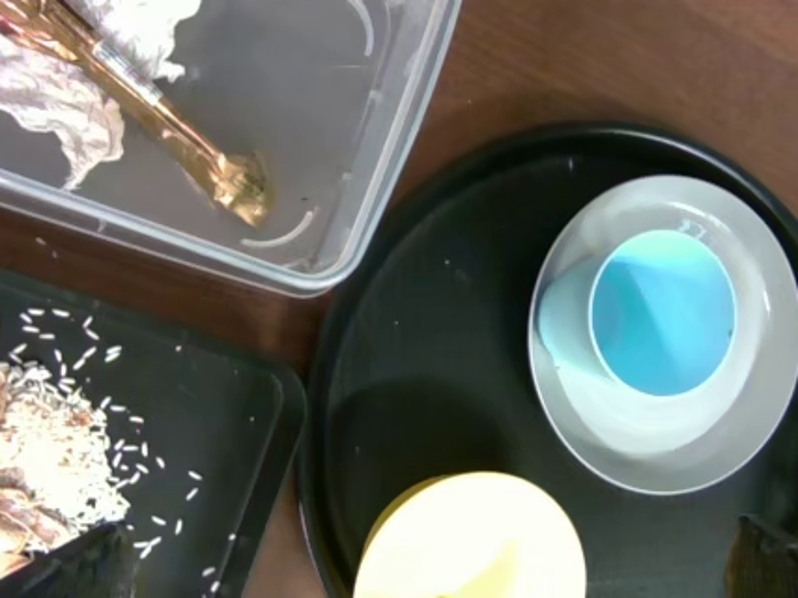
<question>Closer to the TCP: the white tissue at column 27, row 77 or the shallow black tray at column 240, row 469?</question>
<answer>The shallow black tray.</answer>
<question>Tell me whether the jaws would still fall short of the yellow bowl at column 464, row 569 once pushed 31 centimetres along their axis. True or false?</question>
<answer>False.</answer>
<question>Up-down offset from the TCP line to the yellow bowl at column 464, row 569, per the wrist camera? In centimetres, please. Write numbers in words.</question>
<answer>Down: nineteen centimetres.</answer>
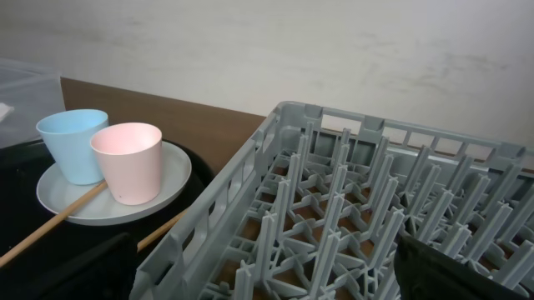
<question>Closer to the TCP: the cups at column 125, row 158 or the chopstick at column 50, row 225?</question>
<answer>The cups.</answer>
